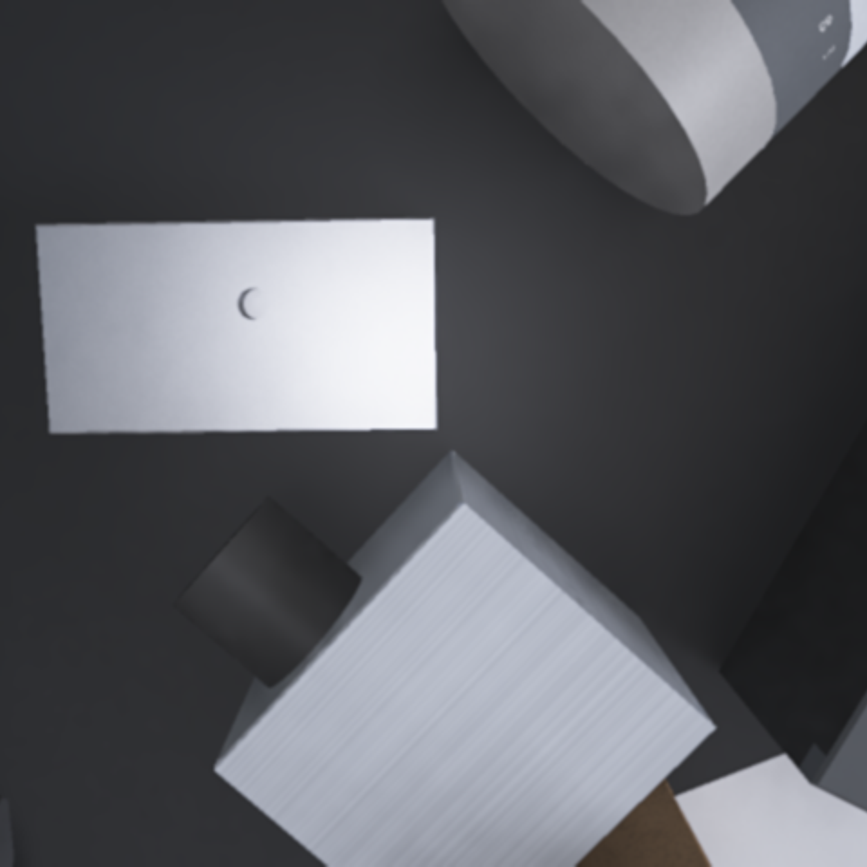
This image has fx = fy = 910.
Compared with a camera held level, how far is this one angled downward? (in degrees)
82
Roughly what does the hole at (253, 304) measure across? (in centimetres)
0.7
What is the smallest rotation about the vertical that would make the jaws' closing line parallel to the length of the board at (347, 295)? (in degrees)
2
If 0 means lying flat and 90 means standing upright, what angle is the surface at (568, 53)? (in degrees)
90
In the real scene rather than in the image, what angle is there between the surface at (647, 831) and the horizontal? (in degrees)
90
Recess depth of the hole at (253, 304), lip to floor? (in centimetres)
0.7
